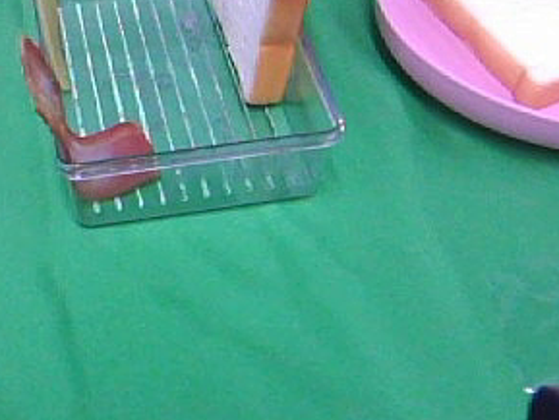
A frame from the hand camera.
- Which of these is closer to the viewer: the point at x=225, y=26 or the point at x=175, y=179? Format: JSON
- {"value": "point at x=175, y=179"}
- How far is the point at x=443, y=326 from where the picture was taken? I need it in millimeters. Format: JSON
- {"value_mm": 444}
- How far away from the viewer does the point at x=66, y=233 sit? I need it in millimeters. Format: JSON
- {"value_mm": 454}
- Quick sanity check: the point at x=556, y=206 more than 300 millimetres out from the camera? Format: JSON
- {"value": true}
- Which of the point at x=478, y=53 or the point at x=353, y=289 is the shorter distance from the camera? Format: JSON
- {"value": "point at x=353, y=289"}
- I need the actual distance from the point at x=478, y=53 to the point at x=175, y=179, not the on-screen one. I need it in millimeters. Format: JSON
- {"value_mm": 195}
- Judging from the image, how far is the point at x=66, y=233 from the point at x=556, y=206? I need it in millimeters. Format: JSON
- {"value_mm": 241}
